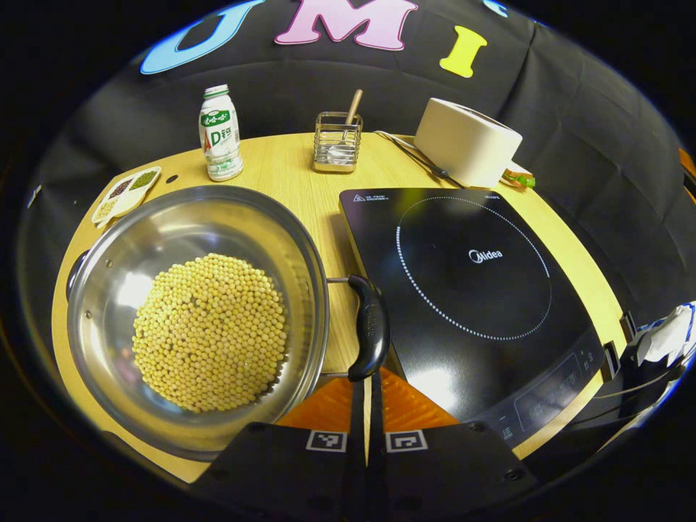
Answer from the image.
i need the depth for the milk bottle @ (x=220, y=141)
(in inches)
About 11.1 inches.

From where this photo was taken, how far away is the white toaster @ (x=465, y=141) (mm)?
About 316 millimeters.

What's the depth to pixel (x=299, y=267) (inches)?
About 7.4 inches.

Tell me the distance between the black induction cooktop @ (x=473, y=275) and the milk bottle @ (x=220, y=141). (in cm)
About 40.8 centimeters.

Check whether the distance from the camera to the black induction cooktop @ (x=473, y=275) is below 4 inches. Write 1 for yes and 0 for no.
0

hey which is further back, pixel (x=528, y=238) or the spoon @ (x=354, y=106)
The spoon @ (x=354, y=106).

